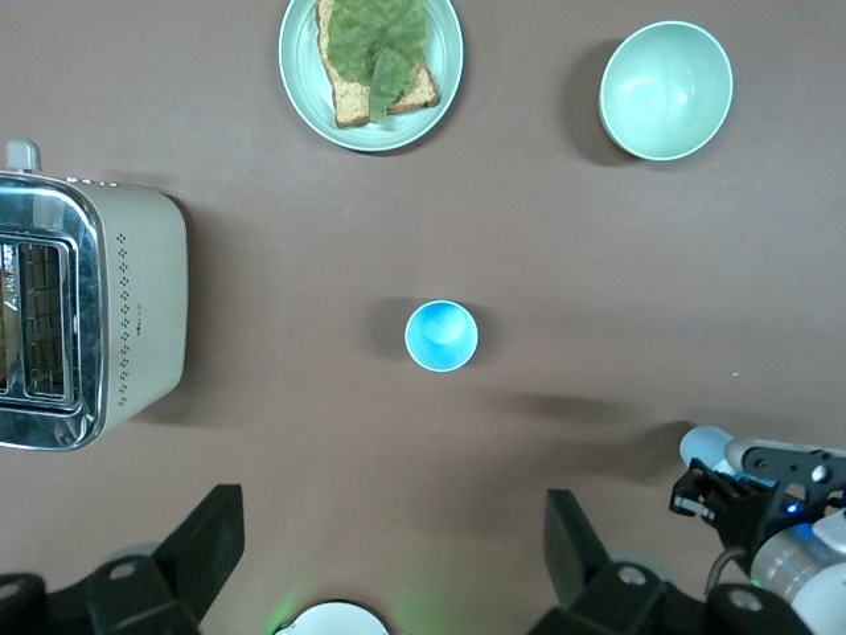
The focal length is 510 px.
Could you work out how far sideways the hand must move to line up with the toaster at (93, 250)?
0.280 m to the left
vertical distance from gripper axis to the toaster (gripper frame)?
0.100 m up
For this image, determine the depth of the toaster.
0.441 m
